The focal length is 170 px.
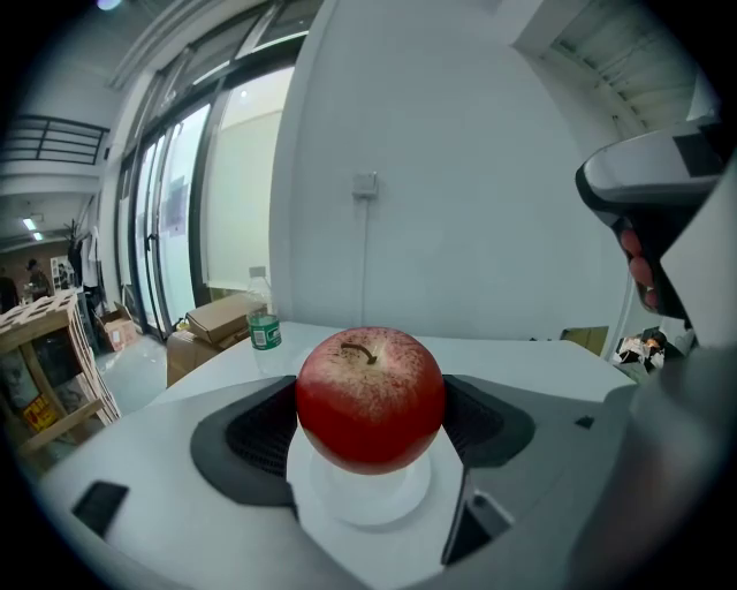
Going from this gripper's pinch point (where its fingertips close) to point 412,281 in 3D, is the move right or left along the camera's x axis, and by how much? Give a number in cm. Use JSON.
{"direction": "right", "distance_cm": 14.3}

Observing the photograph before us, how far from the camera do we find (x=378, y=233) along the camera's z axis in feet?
1.930

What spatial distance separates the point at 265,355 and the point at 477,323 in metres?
0.696

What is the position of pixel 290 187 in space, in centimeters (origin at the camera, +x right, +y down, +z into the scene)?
(-29.7, -39.8, 55.4)

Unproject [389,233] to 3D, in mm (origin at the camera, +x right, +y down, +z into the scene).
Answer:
(67, -213, 586)

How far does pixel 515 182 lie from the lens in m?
0.496

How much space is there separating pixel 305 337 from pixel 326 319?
0.155 meters

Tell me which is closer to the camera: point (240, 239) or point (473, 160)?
point (473, 160)

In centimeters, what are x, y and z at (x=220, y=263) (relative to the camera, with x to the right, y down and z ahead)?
(-107.7, -22.2, 101.2)

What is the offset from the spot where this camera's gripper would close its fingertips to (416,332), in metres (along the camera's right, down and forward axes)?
(0.167, 0.093, 0.534)

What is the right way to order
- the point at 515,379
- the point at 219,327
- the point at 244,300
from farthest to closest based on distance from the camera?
1. the point at 244,300
2. the point at 219,327
3. the point at 515,379

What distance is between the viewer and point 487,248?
0.557m

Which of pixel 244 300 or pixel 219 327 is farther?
pixel 244 300

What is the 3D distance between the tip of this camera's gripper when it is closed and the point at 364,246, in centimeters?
54.0

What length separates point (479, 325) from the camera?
612 mm

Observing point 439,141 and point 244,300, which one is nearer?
point 439,141

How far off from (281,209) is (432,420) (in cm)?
71.9

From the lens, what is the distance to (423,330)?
2.099 feet

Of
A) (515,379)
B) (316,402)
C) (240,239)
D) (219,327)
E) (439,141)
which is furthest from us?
(240,239)

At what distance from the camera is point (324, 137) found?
1.678 feet

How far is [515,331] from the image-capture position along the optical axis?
0.601 metres

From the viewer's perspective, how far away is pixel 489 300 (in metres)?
0.589

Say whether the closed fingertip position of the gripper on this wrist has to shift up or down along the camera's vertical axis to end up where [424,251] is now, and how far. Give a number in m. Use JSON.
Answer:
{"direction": "up", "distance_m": 0.203}

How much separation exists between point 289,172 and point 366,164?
0.287m

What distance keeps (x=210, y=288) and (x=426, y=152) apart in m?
1.613

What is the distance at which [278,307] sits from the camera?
0.649 m
